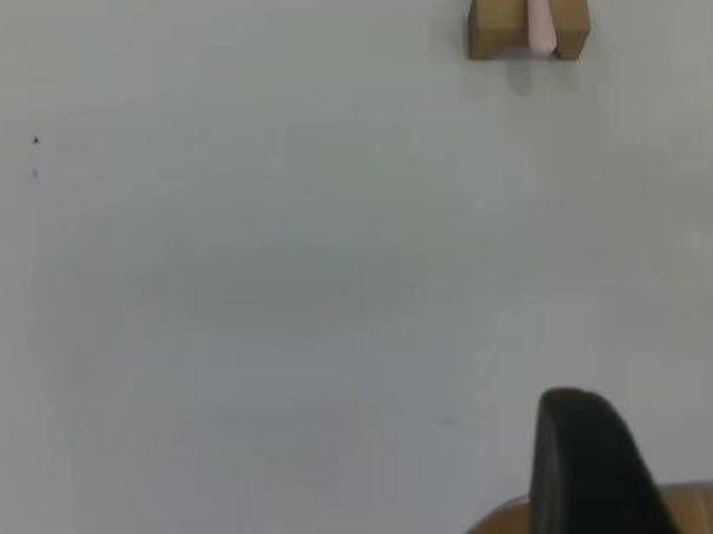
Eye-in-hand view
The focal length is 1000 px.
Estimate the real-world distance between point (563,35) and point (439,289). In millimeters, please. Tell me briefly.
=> About 157 mm apart.
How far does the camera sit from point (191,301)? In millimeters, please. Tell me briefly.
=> I'd estimate 500 mm.
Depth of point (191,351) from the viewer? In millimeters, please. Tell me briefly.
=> Close to 489 mm.
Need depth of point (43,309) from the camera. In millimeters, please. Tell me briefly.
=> 496 mm, roughly.
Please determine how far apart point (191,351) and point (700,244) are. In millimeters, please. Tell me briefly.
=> Best guess: 264 mm.
